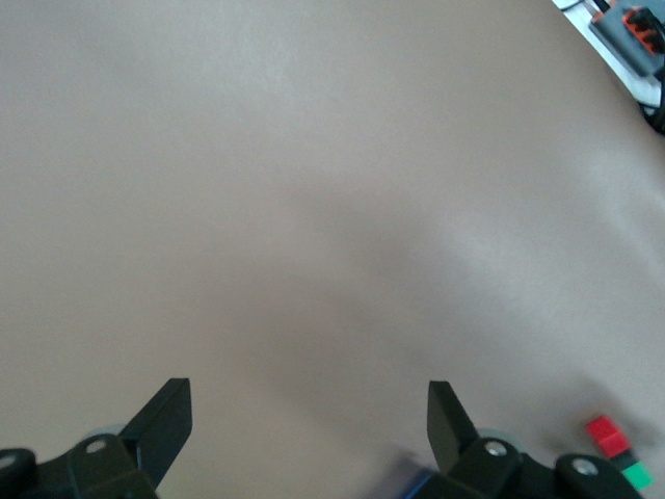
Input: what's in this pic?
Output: A wrist-camera view of a mostly bare beige surface, with black gripper fingers at the bottom, small red and green blocks at lower right, and some cabled hardware in the top right corner.
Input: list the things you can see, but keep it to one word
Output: Blocks
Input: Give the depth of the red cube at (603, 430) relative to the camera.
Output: 22.3in
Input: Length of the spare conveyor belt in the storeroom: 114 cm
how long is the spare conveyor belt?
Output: The spare conveyor belt is 114 cm long.
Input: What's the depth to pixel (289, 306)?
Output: 20.6in
